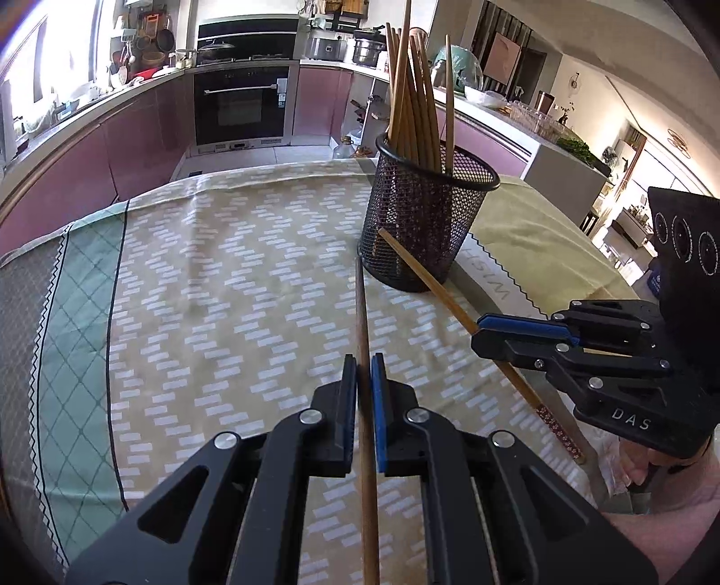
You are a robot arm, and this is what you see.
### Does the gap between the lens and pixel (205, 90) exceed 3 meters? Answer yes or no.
no

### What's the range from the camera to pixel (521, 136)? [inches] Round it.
Roughly 23 inches.

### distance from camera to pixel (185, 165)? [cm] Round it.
I'd say 169 centimeters.

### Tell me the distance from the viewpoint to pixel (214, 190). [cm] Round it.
Maybe 23 centimeters.

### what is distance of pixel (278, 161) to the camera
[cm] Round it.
The depth is 188 centimeters.

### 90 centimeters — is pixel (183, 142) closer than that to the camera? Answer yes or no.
no

